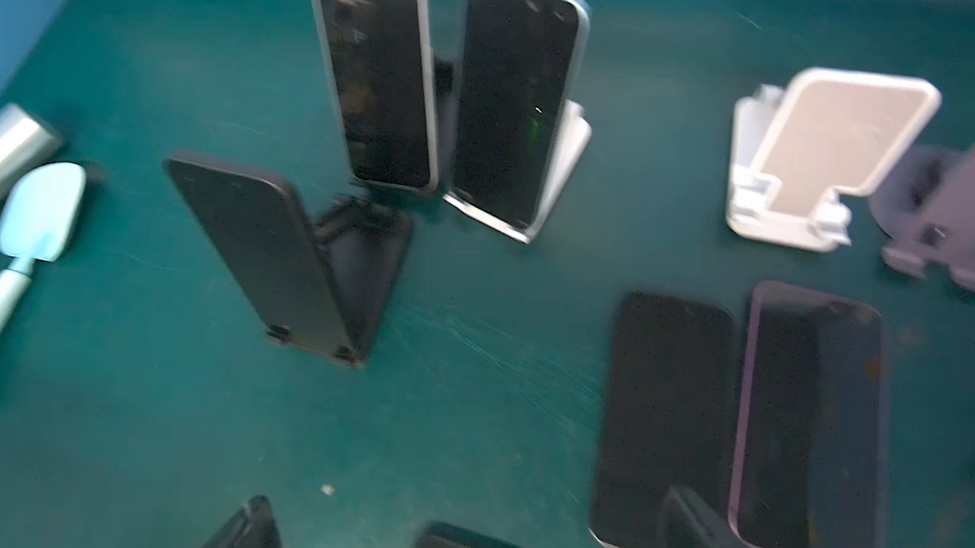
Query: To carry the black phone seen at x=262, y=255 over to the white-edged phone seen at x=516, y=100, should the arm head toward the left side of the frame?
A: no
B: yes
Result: A
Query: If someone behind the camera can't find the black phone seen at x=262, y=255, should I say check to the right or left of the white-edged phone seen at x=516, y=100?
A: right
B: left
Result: B
